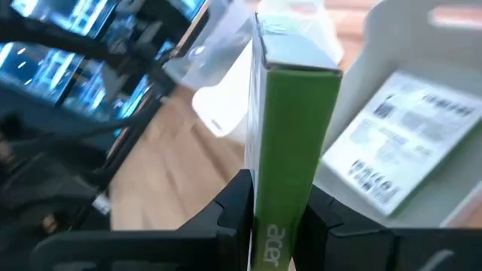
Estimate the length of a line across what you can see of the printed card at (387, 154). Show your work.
True size ≈ 12.3 cm
Opposite edges: (355, 192), (445, 86)
Size in pixels = √((445 - 355)² + (192 - 86)²) = 139 px
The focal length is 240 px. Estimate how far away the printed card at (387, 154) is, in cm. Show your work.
Depth = focal length × true size / size in pixels = 240 × 12.3 / 139 = 21.2 cm
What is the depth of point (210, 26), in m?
0.53
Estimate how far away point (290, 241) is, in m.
0.08
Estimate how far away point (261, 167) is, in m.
0.06
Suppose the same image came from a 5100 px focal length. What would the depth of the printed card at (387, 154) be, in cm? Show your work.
Depth = focal length × true size / size in pixels = 5100 × 12.3 / 139 = 451.3 cm
